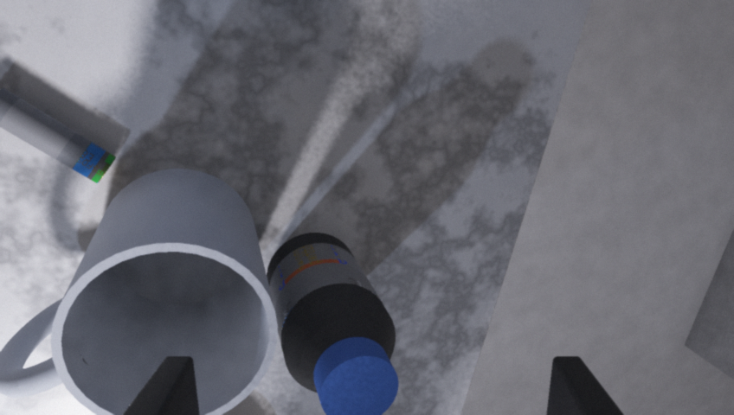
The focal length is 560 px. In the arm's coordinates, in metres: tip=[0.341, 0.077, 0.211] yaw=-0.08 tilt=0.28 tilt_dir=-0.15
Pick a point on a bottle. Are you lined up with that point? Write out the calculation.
Bottle: at (332, 326)
Going straight down, the gripper lands at: (291, 210)
Offset right in the picture ≈ 0.004 m
Offset up in the picture ≈ -0.021 m
Picture right, in the arm's axes = (cos(yaw), sin(yaw)) = (cos(-0.08), sin(-0.08)) = (0.997, -0.080)
Picture up, in the arm's axes = (-sin(yaw), cos(yaw)) = (0.080, 0.997)
Move = offset right · picture right + offset up · picture up = 0.004 · (0.997, -0.080) + (-0.021) · (0.080, 0.997) = (0.002, -0.021) m
New position = tip + move = (0.341, 0.077) + (0.002, -0.021) = (0.343, 0.056) m
Length of the move = √(0.002² + (-0.021)²) = 0.021 m
Lined up (within 0.02 m)? 0.021 ≥ 0.02, so no
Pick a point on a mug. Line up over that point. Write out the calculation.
Mug: at (157, 301)
Going straight down, the gripper lands at: (291, 210)
Offset right in the picture ≈ -0.069 m
Offset up in the picture ≈ -0.040 m
Picture right, in the arm's axes = (cos(yaw), sin(yaw)) = (cos(-0.08), sin(-0.08)) = (0.997, -0.080)
Picture up, in the arm's axes = (-sin(yaw), cos(yaw)) = (0.080, 0.997)
Move = offset right · picture right + offset up · picture up = -0.069 · (0.997, -0.080) + (-0.040) · (0.080, 0.997) = (-0.072, -0.034) m
New position = tip + move = (0.341, 0.077) + (-0.072, -0.034) = (0.269, 0.043) m
Length of the move = √((-0.072)² + (-0.034)²) = 0.080 m
Already lined up (within 0.02 m)? 0.080 ≥ 0.02, so no
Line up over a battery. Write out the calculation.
Battery: at (53, 137)
Going straight down, the gripper lands at: (291, 210)
Offset right in the picture ≈ -0.099 m
Offset up in the picture ≈ 0.046 m
Picture right, in the arm's axes = (cos(yaw), sin(yaw)) = (cos(-0.08), sin(-0.08)) = (0.997, -0.080)
Picture up, in the arm's axes = (-sin(yaw), cos(yaw)) = (0.080, 0.997)
Move = offset right · picture right + offset up · picture up = -0.099 · (0.997, -0.080) + 0.046 · (0.080, 0.997) = (-0.095, 0.054) m
New position = tip + move = (0.341, 0.077) + (-0.095, 0.054) = (0.246, 0.131) m
Length of the move = √((-0.095)² + 0.054²) = 0.109 m
Already lined up (within 0.02 m)? 0.109 ≥ 0.02, so no
